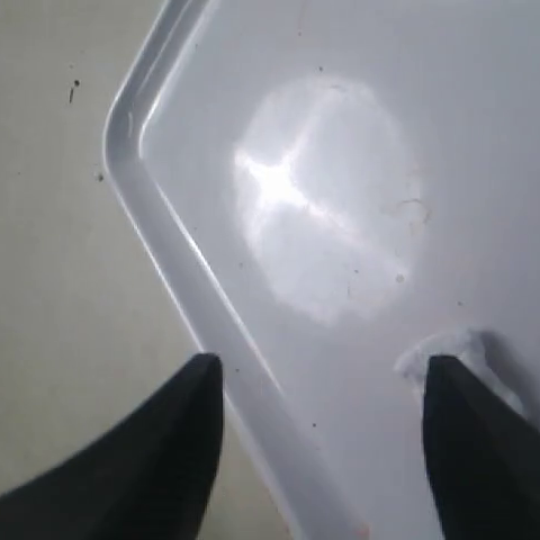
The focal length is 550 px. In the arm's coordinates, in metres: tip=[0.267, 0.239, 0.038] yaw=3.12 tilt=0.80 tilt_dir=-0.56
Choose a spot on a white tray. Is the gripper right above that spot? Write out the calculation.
White tray: at (353, 179)
Where the gripper would land: (438, 364)
Error right in the picture ≈ -0.033 m
Error up in the picture ≈ 0.055 m
Picture right, in the arm's axes = (cos(yaw), sin(yaw)) = (cos(3.12), sin(3.12)) = (-1.000, 0.022)
Picture up, in the arm's axes = (-sin(yaw), cos(yaw)) = (-0.022, -1.000)
Move = error right × picture right + error up × picture up = -0.033 × (-1.000, 0.022) + 0.055 × (-0.022, -1.000) = (0.032, -0.056) m
Goal = tip + move = (0.267, 0.239) + (0.032, -0.056) = (0.299, 0.183) m
Length of the move = √(0.032² + (-0.056)²) = 0.064 m
Lined up (within 0.02 m)? 0.064 ≥ 0.02, so no
